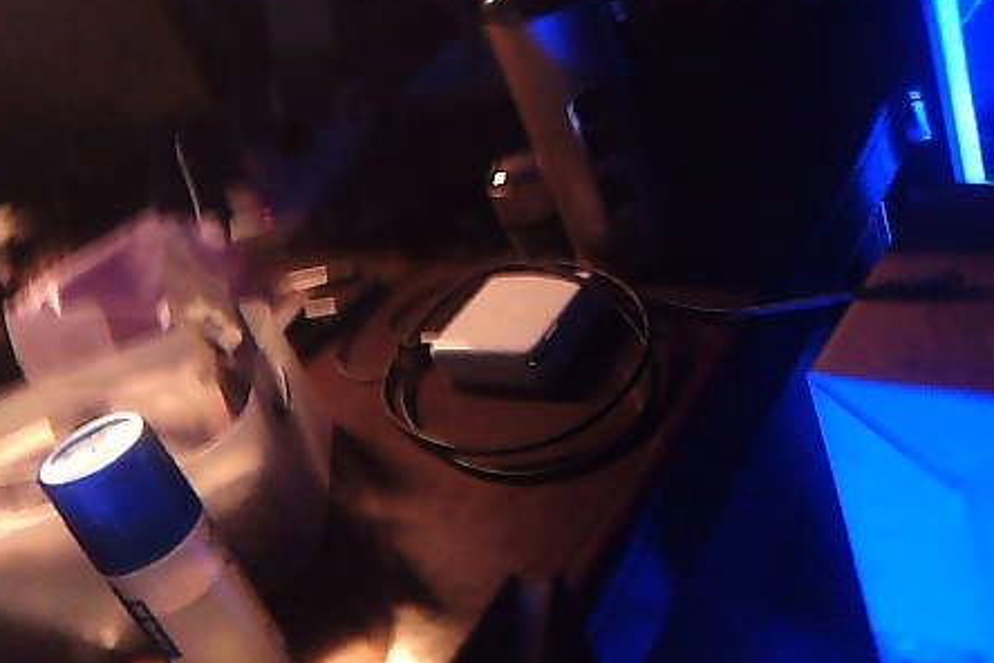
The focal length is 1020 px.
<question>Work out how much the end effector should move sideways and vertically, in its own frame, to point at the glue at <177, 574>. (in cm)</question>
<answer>left: 15.0 / down: 21.3</answer>
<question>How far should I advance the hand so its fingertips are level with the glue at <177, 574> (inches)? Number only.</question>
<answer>6.6</answer>
